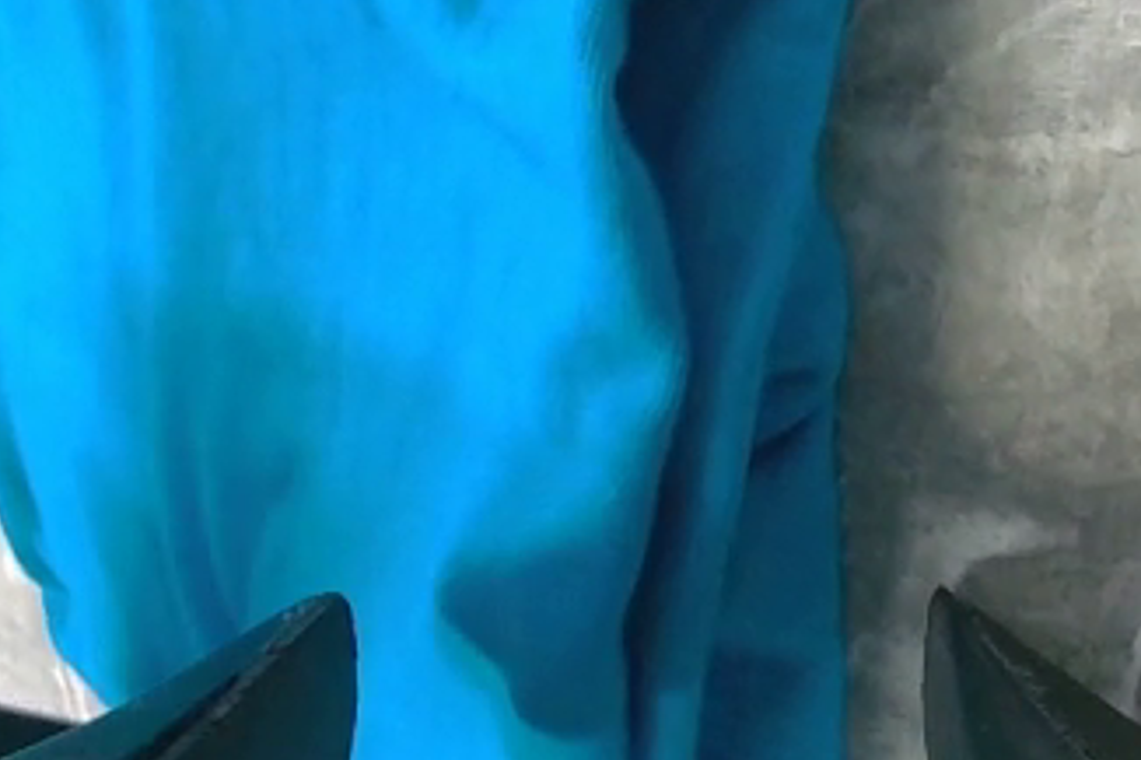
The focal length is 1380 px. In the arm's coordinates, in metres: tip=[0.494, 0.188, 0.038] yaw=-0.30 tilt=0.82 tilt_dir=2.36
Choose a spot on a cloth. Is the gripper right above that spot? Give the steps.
Cloth: at (320, 61)
Spot straight below the gripper: (636, 629)
Offset right in the image ≈ -0.044 m
Offset up in the image ≈ 0.053 m
Image right, in the arm's axes = (cos(yaw), sin(yaw)) = (cos(-0.30), sin(-0.30)) = (0.955, -0.296)
Image up, in the arm's axes = (-sin(yaw), cos(yaw)) = (0.296, 0.955)
Move = offset right · image right + offset up · image up = -0.044 · (0.955, -0.296) + 0.053 · (0.296, 0.955) = (-0.026, 0.064) m
New position = tip + move = (0.494, 0.188) + (-0.026, 0.064) = (0.468, 0.252) m
Distance to move = √((-0.026)² + 0.064²) = 0.069 m
Lined up (within 0.02 m)? 0.069 ≥ 0.02, so no
